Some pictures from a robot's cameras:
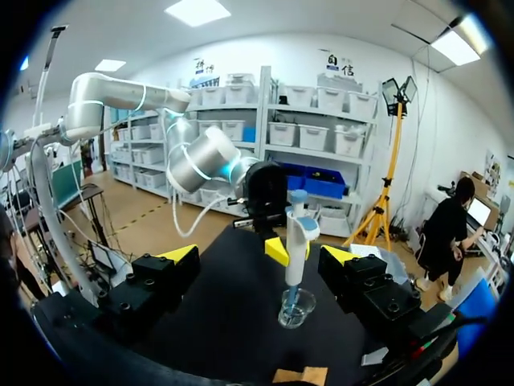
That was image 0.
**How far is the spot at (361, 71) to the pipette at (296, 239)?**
237.4 centimetres

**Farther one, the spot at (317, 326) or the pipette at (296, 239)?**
the spot at (317, 326)

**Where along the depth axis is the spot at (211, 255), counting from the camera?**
47.8 centimetres

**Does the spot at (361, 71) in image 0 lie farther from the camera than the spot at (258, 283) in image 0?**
yes

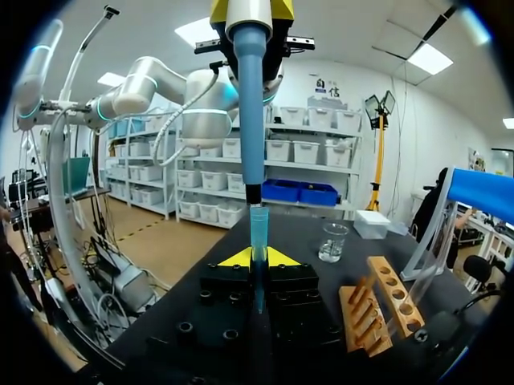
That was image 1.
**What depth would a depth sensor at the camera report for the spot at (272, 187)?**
181.3 centimetres

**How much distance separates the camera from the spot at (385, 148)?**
191.1 centimetres

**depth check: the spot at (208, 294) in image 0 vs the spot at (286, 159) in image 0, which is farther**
the spot at (286, 159) in image 0

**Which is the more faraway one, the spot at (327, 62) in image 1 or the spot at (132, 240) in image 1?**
the spot at (327, 62) in image 1

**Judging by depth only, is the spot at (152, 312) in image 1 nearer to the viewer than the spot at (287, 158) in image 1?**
yes

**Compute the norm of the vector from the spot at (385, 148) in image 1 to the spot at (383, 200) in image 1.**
75.4 centimetres

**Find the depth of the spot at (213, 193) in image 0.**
201.1 centimetres

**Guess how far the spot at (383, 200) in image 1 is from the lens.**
202.8 centimetres

